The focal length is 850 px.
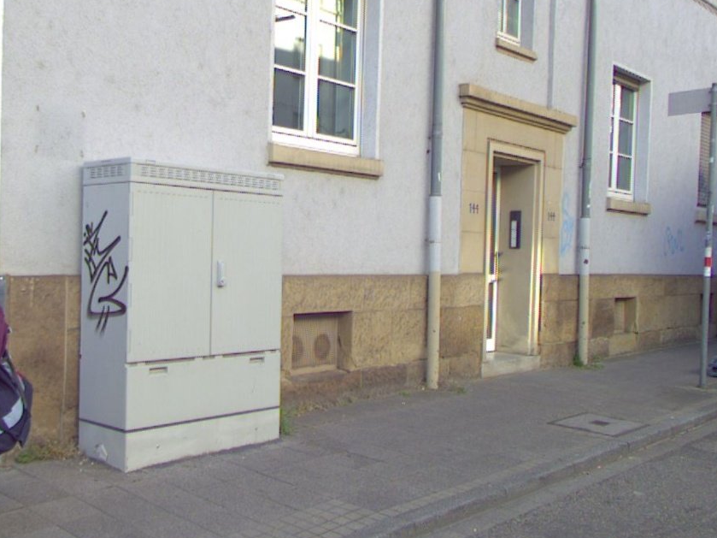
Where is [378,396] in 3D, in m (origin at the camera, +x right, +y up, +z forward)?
(0.16, -1.10, 7.81)

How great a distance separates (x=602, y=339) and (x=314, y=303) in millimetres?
6052

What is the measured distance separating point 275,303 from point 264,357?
3.08 ft

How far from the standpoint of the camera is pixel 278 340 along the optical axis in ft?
19.7

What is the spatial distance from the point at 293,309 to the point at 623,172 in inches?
297

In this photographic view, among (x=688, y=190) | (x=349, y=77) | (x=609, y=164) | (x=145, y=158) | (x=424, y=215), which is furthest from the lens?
(x=688, y=190)

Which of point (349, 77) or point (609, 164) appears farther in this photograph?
point (609, 164)

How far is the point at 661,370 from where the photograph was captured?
10.9 metres

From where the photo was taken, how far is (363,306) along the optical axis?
7745 mm

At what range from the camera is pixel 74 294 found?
5.21m

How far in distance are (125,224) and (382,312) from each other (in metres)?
3.45

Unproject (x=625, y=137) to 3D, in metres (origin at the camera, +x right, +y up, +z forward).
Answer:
(3.89, 1.89, 13.60)

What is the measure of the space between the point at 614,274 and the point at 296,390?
6.62 metres

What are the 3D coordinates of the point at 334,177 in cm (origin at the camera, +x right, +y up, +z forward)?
(-22, 76, 739)

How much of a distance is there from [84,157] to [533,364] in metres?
6.59

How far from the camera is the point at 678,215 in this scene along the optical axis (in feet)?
47.0

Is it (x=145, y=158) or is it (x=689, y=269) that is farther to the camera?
(x=689, y=269)

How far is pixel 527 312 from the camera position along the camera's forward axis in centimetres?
1065

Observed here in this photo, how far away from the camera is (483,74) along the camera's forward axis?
9326 millimetres

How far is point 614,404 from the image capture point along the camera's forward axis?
27.5 feet

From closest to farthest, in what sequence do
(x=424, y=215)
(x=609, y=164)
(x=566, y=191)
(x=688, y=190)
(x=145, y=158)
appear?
(x=145, y=158) < (x=424, y=215) < (x=566, y=191) < (x=609, y=164) < (x=688, y=190)

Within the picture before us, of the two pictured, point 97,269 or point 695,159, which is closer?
point 97,269

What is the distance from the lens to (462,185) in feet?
29.8
